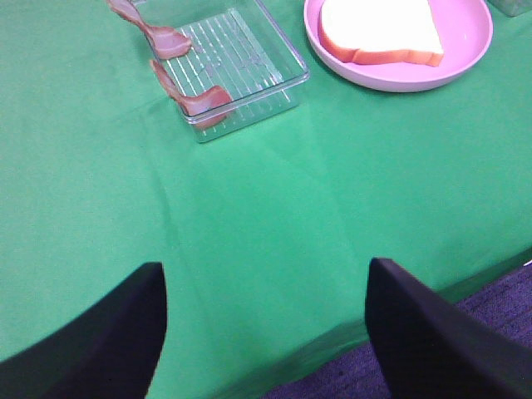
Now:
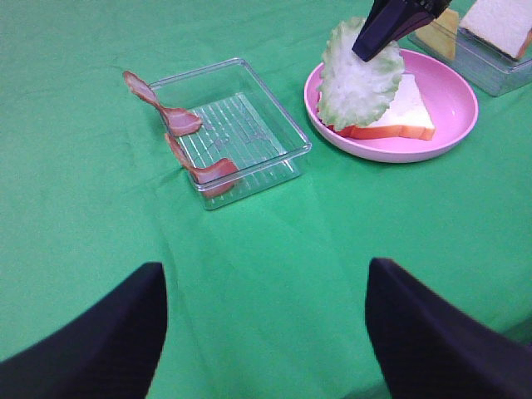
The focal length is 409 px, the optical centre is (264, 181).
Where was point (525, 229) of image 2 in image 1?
[528, 165]
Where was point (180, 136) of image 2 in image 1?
[168, 59]
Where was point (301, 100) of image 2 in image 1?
[300, 18]
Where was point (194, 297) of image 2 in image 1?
[188, 232]
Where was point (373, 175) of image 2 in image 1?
[375, 106]
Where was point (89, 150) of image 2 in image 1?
[69, 74]
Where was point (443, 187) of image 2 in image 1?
[447, 119]
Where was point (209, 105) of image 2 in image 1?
[199, 24]
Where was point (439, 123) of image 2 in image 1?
[449, 47]
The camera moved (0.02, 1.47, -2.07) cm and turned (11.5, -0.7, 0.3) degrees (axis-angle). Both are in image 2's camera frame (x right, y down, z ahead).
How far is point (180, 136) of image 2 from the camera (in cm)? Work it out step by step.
Match in image 1: (168, 59)
Lens distortion: small
Without the rotation = (168, 59) rotated by (-11.5, 0.7, -0.3) degrees = (176, 145)
Shift in y = 145 - 136 = 9 px, too small to triangulate
Depth by eye ~ 52.0 cm
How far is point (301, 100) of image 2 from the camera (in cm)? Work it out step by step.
Match in image 1: (300, 18)
Lens distortion: small
Without the rotation = (300, 18) rotated by (-11.5, 0.7, -0.3) degrees = (302, 107)
Shift in y = 107 - 100 = 7 px, too small to triangulate
Depth by eye ~ 56.3 cm
